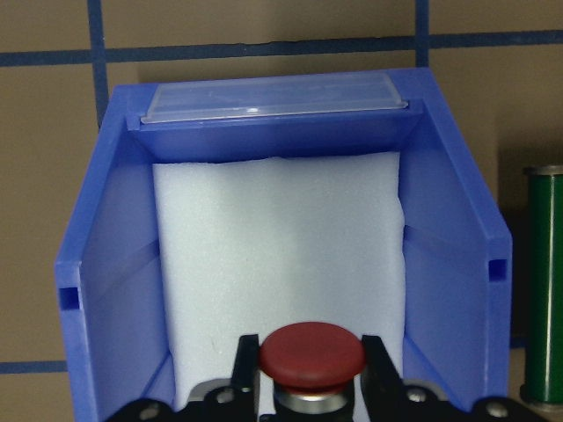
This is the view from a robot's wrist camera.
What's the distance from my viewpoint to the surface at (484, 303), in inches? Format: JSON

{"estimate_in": 7}

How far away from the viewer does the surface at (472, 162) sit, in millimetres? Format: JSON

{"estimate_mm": 208}

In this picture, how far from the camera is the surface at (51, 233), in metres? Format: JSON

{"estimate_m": 0.31}

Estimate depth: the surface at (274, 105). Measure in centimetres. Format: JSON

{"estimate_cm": 25}

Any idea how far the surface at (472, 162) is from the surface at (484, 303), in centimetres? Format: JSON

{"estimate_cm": 7}

